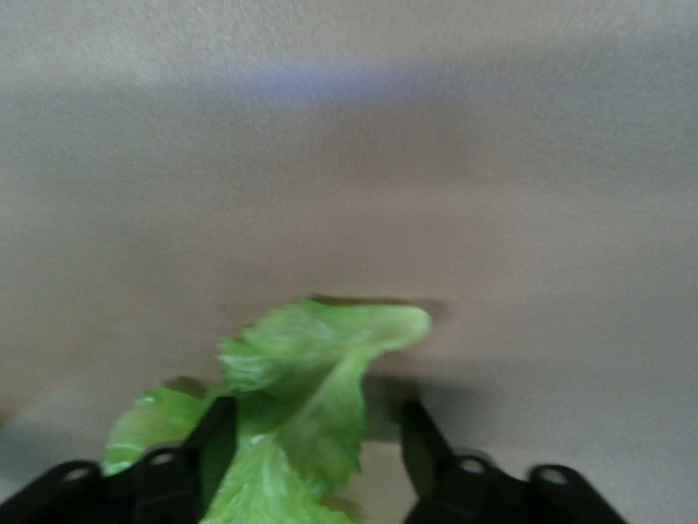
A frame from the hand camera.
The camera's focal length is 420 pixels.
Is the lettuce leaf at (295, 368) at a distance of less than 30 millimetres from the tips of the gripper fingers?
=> no
